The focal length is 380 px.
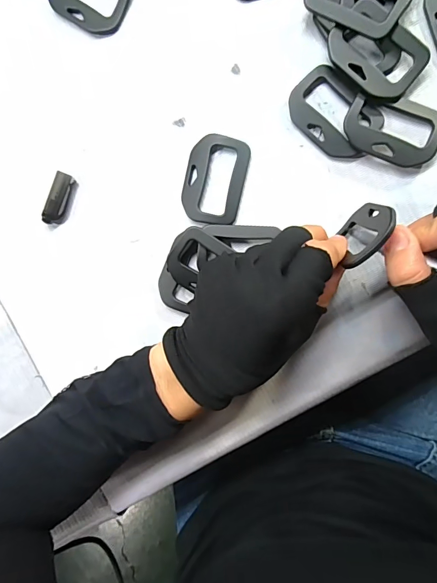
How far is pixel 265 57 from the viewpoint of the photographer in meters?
0.26

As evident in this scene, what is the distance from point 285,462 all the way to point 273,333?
0.25 m

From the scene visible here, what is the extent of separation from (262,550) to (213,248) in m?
0.20

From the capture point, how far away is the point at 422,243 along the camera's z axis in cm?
20.3

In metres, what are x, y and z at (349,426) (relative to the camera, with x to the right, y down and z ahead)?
(0.142, 0.145, 0.411)

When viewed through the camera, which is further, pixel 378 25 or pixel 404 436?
pixel 404 436

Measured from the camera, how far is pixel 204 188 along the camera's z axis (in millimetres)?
268

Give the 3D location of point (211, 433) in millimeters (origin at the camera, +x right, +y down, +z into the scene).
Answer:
(-5, 107, 288)

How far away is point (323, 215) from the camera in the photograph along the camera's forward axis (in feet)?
0.86

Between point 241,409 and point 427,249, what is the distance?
167 millimetres

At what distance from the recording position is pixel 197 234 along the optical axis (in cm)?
25.9

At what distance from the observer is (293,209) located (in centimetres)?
26.5

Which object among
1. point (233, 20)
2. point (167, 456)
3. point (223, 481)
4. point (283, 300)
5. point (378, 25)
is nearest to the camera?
point (283, 300)

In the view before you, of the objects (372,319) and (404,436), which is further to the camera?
(404,436)

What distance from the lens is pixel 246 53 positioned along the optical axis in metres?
0.26

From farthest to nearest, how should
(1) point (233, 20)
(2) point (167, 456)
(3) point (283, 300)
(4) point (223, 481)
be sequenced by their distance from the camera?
(4) point (223, 481) > (2) point (167, 456) > (1) point (233, 20) > (3) point (283, 300)

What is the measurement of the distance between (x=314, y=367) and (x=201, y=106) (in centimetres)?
20.3

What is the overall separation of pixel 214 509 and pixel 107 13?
1.436 feet

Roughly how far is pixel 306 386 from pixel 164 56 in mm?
258

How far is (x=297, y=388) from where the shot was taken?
0.28 meters

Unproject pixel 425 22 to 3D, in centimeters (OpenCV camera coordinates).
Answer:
(13.3, -17.2, 23.6)

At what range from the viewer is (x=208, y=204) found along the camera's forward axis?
268mm

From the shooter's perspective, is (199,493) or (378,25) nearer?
(378,25)
